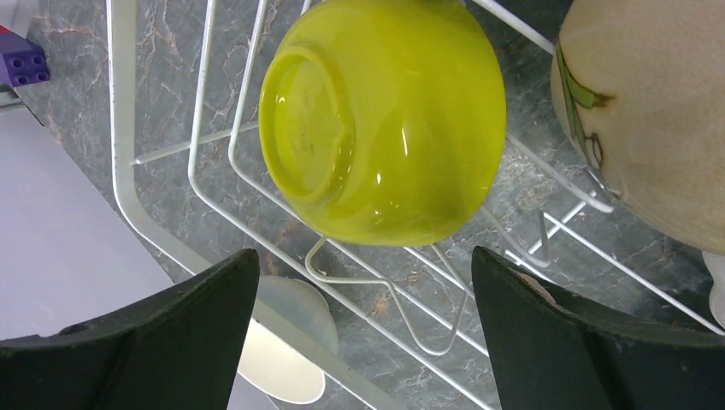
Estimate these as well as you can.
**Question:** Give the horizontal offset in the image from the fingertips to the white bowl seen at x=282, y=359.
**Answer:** left 76 mm

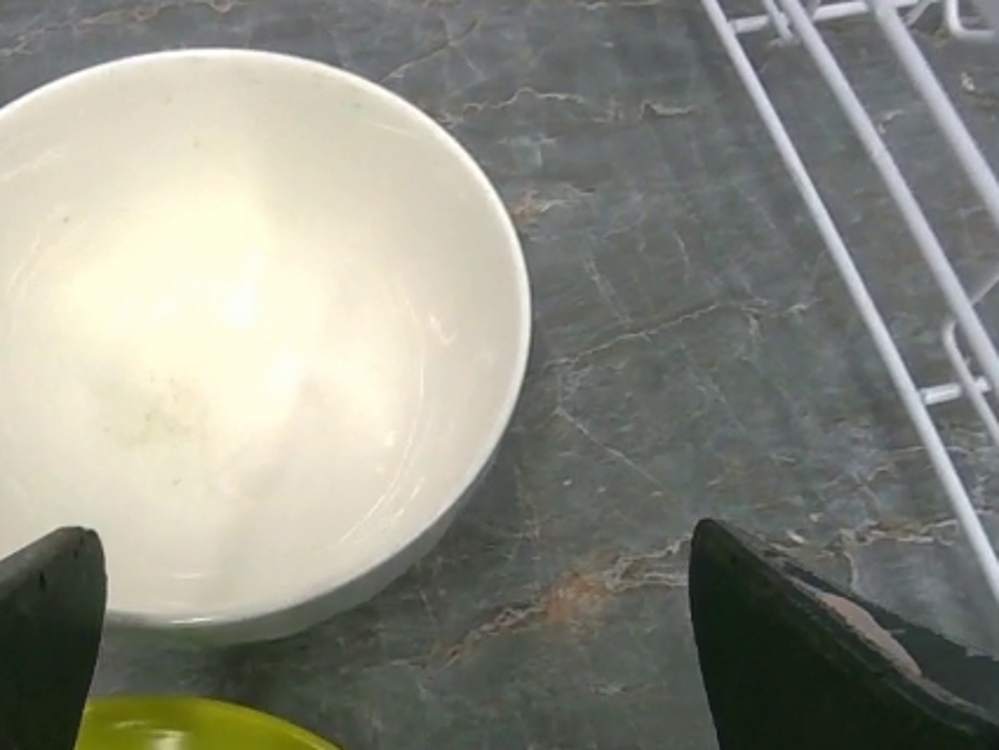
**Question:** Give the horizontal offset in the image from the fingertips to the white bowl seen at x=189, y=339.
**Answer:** left 45 mm

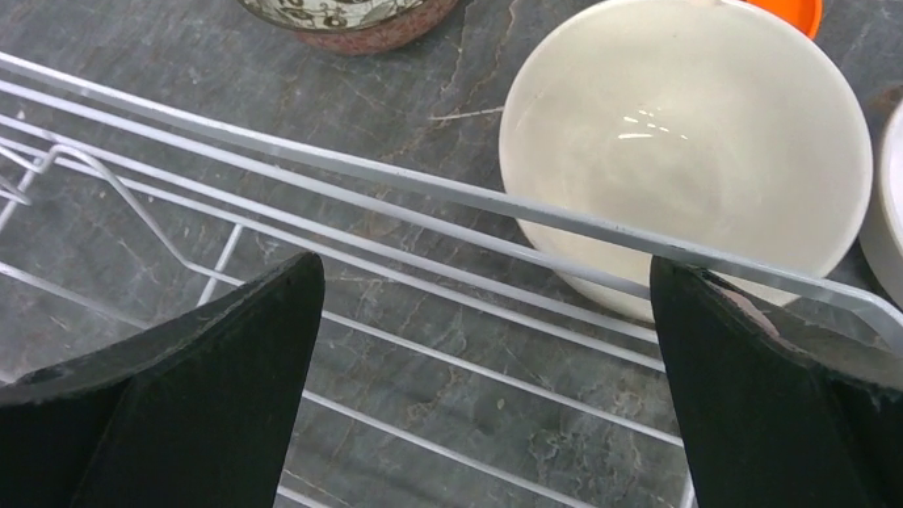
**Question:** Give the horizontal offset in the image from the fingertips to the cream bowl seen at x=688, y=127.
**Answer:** right 84 mm

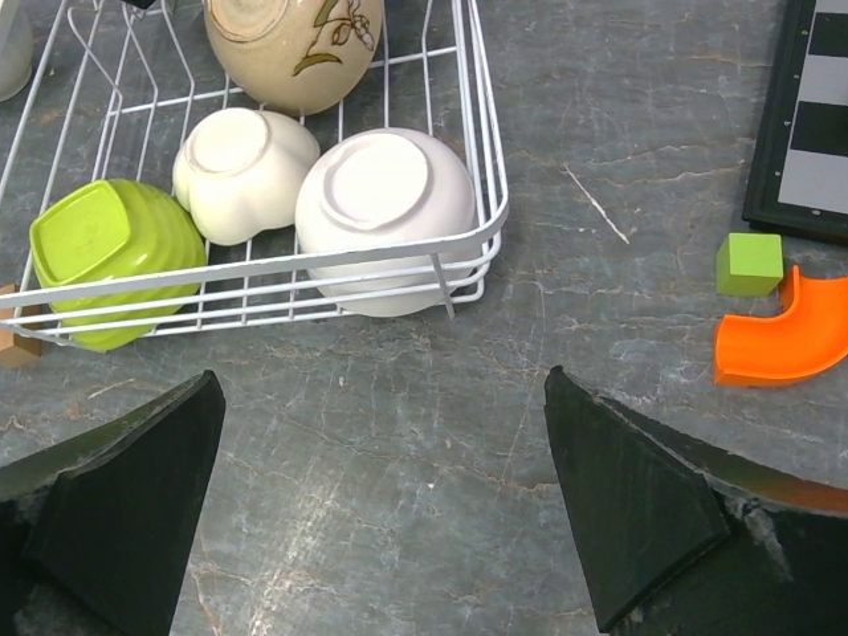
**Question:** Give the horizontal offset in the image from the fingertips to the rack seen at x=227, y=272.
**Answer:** left 68 mm

